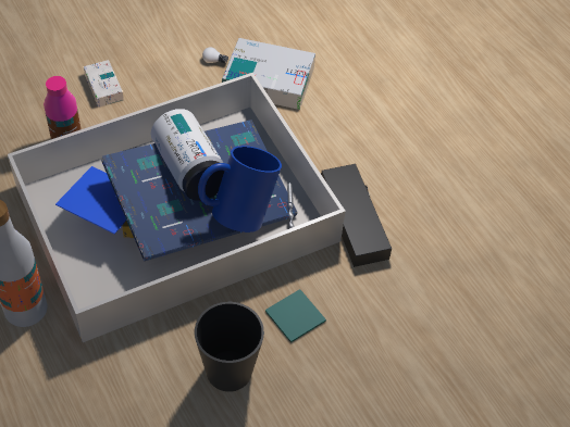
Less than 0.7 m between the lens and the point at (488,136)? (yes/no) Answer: No.
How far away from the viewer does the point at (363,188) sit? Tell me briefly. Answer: It's 1.49 m away.
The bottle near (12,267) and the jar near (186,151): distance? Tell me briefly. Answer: They're about 0.30 m apart.
